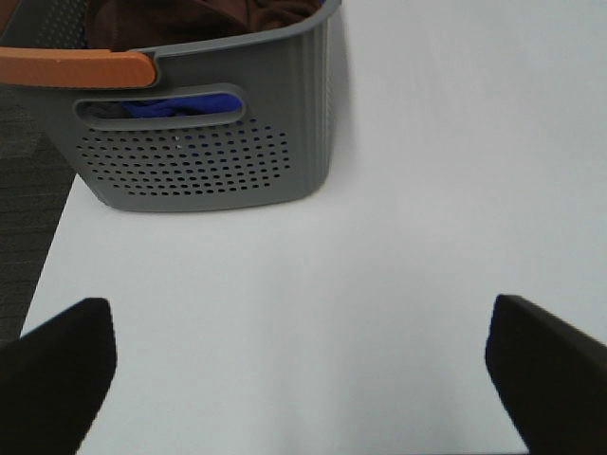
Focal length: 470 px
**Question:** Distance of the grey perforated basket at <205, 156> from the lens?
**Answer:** 38.4 centimetres.

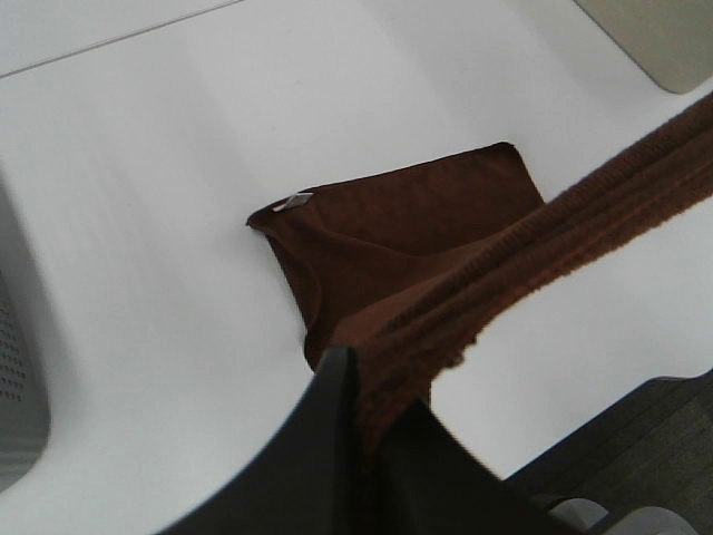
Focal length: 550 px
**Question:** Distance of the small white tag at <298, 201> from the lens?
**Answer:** 55.0 centimetres.

